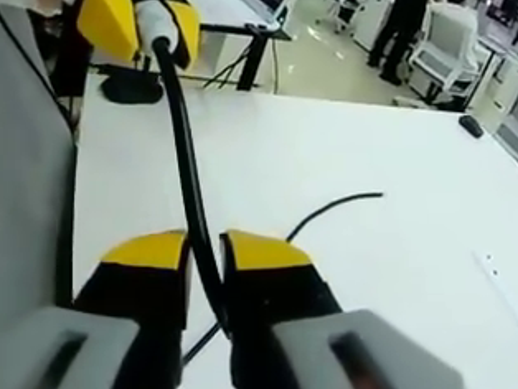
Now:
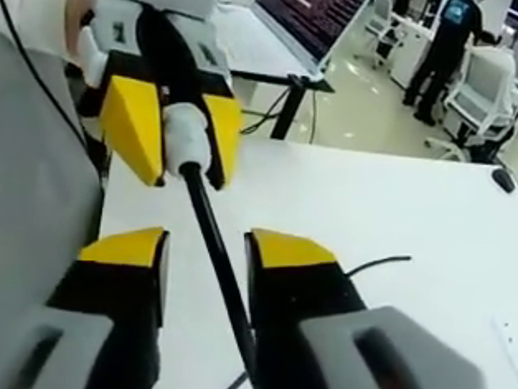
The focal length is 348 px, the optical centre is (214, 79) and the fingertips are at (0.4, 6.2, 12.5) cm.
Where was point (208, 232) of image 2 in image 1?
[177, 120]
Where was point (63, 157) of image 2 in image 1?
[35, 111]
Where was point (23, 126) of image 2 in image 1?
out of view
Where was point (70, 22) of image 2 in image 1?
out of view
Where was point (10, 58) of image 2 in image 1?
out of view
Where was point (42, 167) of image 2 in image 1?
[16, 120]
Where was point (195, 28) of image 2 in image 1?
out of view
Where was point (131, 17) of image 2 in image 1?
out of view
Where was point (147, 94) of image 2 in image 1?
out of view
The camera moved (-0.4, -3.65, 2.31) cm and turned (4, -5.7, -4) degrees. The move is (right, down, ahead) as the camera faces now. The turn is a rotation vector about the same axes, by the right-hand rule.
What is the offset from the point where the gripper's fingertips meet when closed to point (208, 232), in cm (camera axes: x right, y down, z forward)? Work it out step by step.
Match in image 1: (177, 120)
Lens distortion: too large to triangulate
Depth ≈ 11.4 cm
Right of the camera ≈ -0.2 cm
Down from the camera ≈ 5.4 cm
From the fingertips = (right, down, depth) - fingertips = (-0.2, 5.4, 11.4) - (0.4, 6.2, 12.5) = (-0.6, -0.8, -1.1) cm
Between the fingers? yes
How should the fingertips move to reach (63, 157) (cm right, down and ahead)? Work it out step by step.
Match in image 1: (35, 111)
Lens distortion: too large to triangulate
Depth ≈ 33.0 cm
Right of the camera ≈ -15.6 cm
Down from the camera ≈ 8.1 cm
From the fingertips = (right, down, depth) - fingertips = (-15.6, 8.1, 33.0) - (0.4, 6.2, 12.5) = (-16.0, 1.9, 20.5) cm
Between the fingers? no
